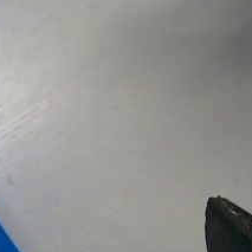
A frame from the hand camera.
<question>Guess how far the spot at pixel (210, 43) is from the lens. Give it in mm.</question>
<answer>417 mm.</answer>
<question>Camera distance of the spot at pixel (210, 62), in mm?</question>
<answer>414 mm.</answer>
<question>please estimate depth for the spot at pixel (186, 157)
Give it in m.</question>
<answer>0.389 m.</answer>
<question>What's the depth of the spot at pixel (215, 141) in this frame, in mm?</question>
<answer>400 mm.</answer>
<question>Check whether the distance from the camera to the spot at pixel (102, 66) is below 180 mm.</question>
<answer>No.</answer>
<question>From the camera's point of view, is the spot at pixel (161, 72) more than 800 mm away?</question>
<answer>No.</answer>
